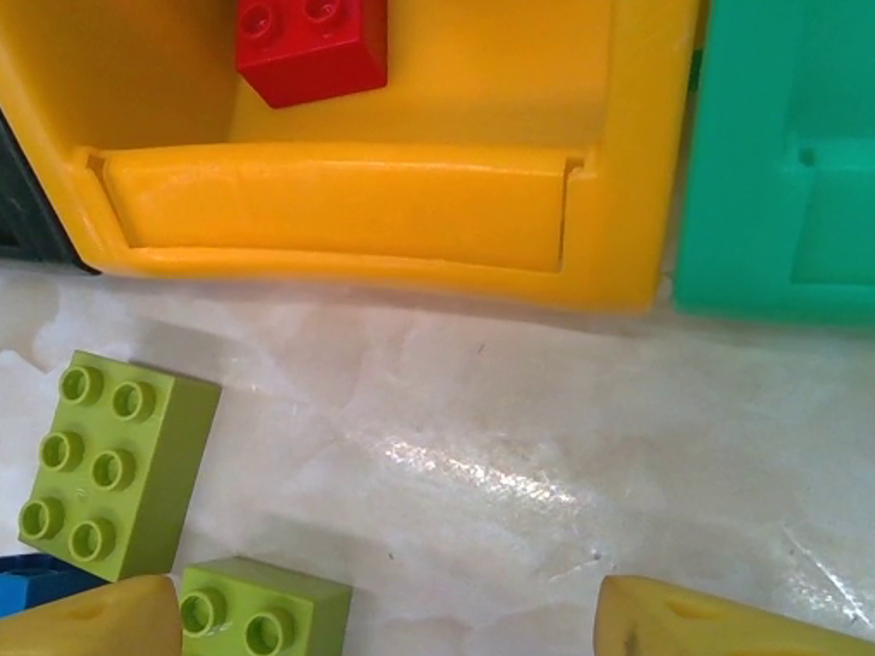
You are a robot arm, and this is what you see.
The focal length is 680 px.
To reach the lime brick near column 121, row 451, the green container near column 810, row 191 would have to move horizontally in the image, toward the left.
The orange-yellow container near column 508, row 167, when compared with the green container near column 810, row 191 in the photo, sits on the left.
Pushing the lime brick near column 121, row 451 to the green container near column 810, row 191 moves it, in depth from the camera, closer
